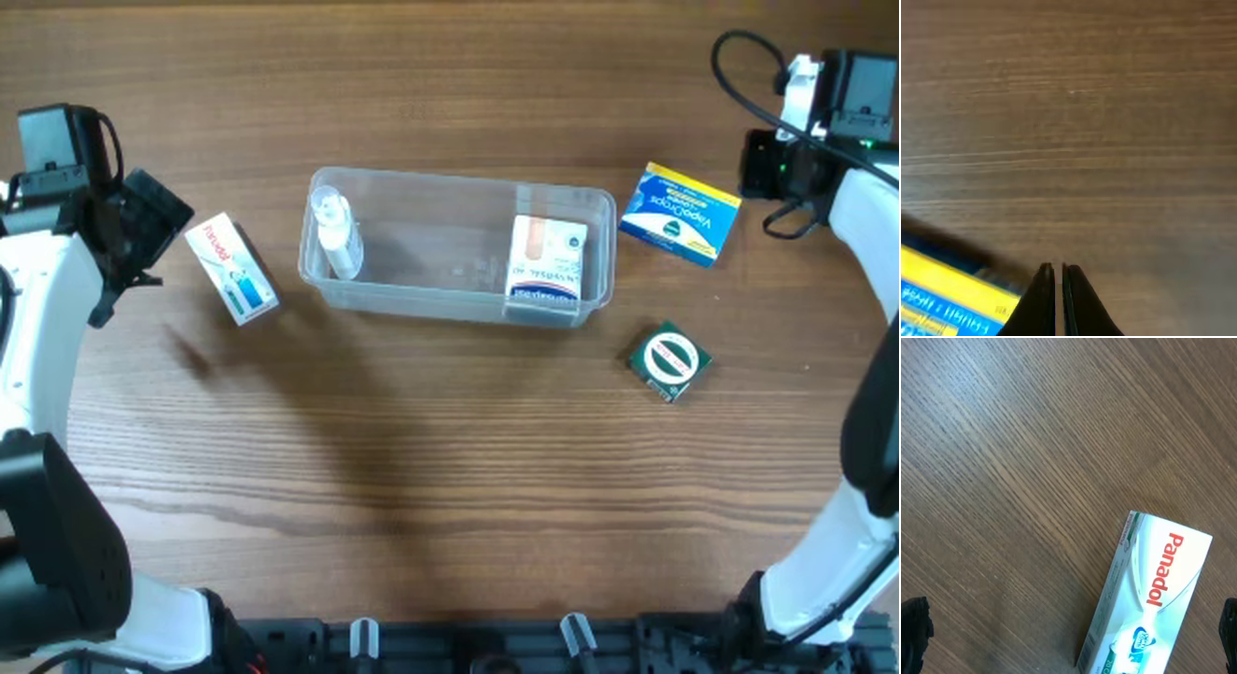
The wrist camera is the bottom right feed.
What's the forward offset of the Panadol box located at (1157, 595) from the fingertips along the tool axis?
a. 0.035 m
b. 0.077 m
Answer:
b. 0.077 m
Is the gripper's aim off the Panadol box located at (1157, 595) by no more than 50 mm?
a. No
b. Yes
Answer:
a. No
